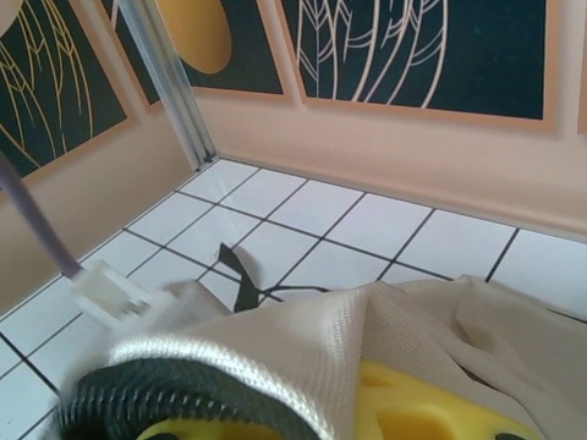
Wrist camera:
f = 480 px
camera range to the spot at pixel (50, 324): 59 cm.
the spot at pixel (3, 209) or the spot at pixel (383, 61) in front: The spot at pixel (383, 61).
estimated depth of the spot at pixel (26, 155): 69 cm.
